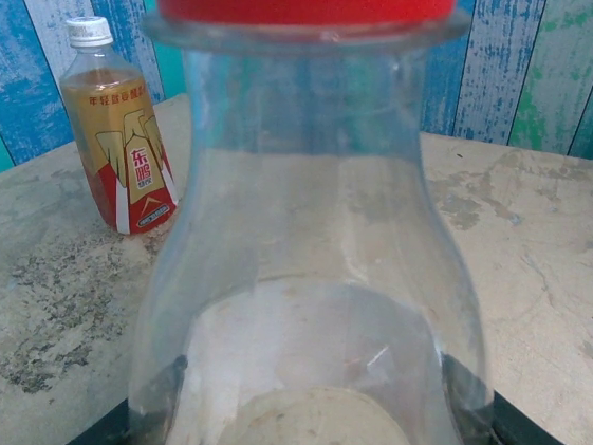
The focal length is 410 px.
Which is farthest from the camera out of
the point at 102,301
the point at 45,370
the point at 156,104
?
the point at 156,104

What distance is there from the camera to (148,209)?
39.6 cm

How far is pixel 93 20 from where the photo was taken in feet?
1.052

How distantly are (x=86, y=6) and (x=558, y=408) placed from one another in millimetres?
709

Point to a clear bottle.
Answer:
(308, 243)

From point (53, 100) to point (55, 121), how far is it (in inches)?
1.06

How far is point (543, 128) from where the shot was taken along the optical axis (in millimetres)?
568

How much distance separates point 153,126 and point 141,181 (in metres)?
0.051

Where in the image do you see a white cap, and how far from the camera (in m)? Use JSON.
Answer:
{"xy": [88, 30], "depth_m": 0.320}

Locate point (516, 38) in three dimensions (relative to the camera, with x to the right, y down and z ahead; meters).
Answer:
(0.285, -0.239, 0.528)

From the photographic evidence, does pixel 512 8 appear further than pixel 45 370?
Yes

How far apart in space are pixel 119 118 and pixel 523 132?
531 millimetres

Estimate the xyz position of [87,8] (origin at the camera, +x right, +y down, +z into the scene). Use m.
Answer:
(-0.295, -0.301, 0.594)

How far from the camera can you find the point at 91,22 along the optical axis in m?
0.319

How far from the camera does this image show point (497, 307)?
0.309 m

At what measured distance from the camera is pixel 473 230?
0.390 meters

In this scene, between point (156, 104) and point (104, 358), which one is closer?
point (104, 358)

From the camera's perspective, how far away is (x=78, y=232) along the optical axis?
410 millimetres

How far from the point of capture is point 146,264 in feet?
1.199
